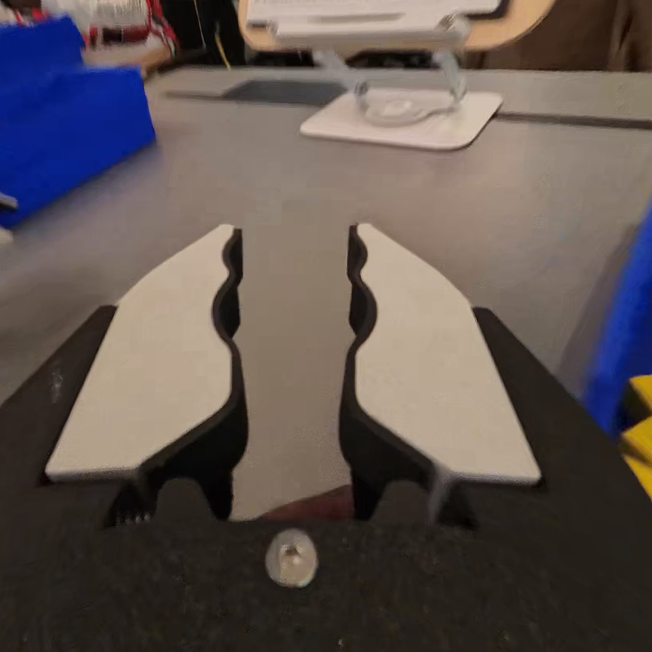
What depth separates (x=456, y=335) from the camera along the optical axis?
0.089m

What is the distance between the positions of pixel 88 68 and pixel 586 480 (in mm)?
753

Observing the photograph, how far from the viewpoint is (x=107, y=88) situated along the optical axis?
0.489m

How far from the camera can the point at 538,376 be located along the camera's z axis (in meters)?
0.083

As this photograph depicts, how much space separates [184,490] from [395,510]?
2.9cm

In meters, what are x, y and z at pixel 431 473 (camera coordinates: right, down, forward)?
(0.015, 0.021, 0.068)

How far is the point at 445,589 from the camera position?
0.053m

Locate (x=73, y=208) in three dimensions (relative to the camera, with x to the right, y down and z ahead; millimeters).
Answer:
(-299, -140, 468)

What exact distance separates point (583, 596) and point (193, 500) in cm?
4.8

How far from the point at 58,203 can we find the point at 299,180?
30.1cm

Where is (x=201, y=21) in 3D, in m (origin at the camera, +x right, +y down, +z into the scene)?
(-0.447, -1.093, 1.350)

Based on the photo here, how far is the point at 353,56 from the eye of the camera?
252.2 cm

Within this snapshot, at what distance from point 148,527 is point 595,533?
57 millimetres

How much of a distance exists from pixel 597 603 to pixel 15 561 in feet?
0.226

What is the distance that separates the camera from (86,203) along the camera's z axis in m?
0.474

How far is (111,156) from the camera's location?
0.536 m

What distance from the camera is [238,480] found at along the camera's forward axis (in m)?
0.232

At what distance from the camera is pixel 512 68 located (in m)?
1.503
